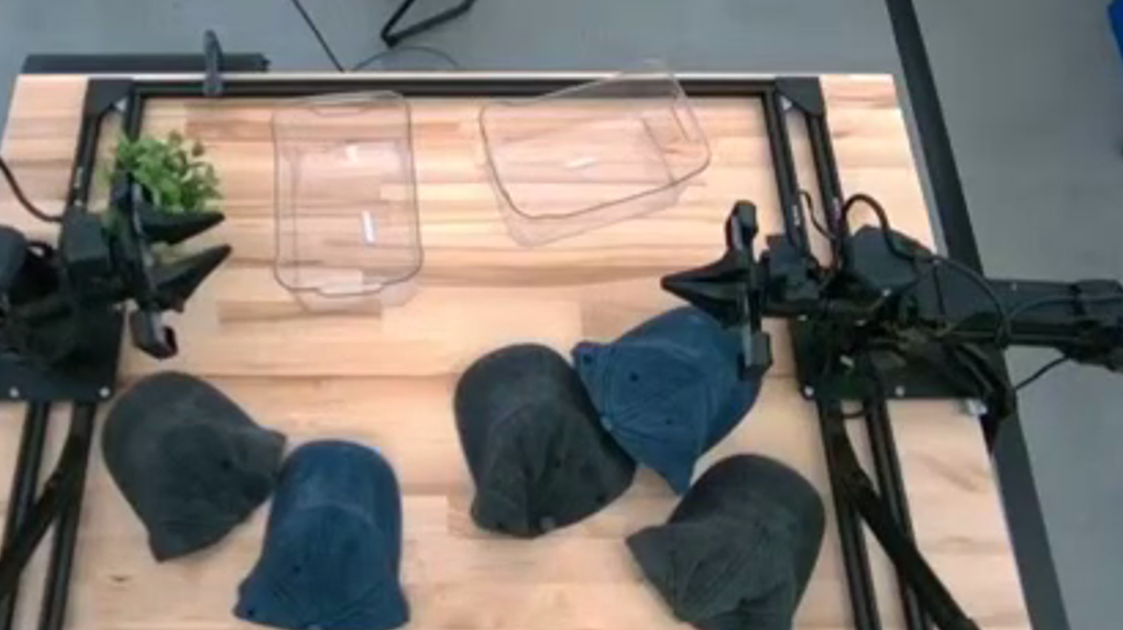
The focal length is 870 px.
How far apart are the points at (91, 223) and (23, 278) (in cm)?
7.7
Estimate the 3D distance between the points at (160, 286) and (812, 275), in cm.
62.0
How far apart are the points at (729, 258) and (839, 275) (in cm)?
10.1
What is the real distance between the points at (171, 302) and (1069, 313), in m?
0.86
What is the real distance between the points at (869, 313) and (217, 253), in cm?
63.0
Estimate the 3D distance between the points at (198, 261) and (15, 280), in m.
0.15
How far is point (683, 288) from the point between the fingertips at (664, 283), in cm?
2.1
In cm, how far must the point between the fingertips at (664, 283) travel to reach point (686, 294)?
2.4
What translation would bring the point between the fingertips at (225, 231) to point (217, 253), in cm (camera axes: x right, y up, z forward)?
-0.4, -2.0, -1.4
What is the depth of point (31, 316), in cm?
79.6
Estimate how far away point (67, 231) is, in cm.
74.3
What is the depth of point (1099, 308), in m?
0.85
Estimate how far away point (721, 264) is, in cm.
87.9
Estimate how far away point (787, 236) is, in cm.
82.2
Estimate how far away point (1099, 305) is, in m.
0.85
